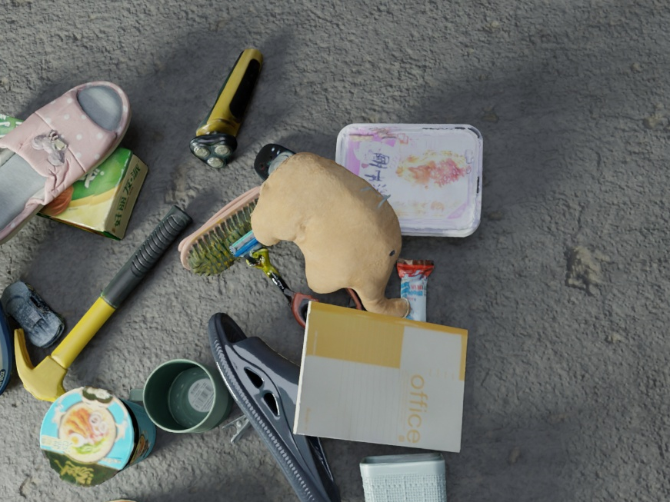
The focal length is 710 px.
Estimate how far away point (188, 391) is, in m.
0.790
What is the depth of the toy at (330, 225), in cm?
79.8
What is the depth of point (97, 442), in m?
0.776
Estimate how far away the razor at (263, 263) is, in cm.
86.5
